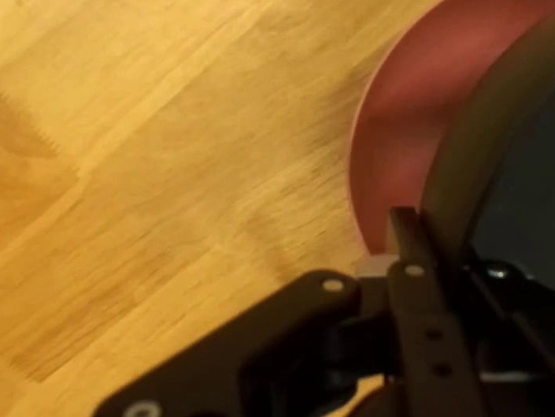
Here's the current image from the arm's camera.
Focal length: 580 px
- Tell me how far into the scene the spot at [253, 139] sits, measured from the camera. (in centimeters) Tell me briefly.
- In this image, the depth of the spot at [253, 139] is roughly 31.8 centimeters.
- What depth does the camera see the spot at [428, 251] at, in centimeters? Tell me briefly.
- The estimated depth of the spot at [428, 251] from the camera is 14.0 centimeters.
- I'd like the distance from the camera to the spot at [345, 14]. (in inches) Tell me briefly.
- Relative to the camera, the spot at [345, 14] sits at a depth of 11.4 inches.
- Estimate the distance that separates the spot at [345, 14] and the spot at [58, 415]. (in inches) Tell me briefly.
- The spot at [345, 14] and the spot at [58, 415] are 12.5 inches apart.
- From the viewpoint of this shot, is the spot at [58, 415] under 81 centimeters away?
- yes
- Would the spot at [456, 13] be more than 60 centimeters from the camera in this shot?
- no
